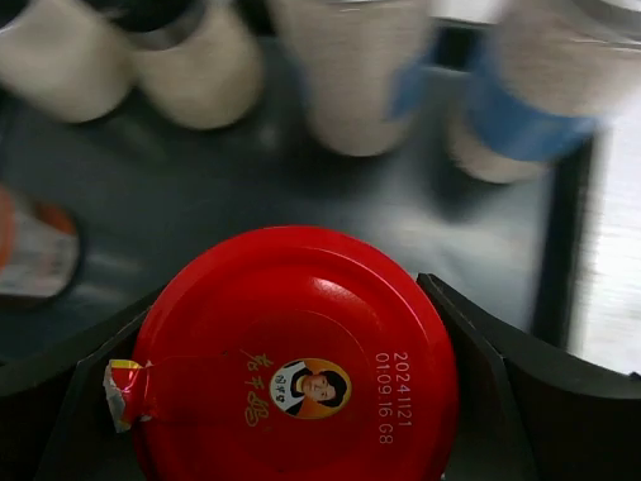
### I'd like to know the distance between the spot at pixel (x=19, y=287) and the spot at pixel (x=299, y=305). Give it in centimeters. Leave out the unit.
20.1

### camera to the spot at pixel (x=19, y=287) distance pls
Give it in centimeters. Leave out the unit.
23.4

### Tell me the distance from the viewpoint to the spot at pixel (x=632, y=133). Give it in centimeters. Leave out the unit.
26.3

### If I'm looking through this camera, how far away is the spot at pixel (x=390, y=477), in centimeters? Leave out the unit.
8.3

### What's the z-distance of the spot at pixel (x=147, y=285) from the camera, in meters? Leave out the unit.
0.268

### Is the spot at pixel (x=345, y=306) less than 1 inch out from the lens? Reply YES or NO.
NO

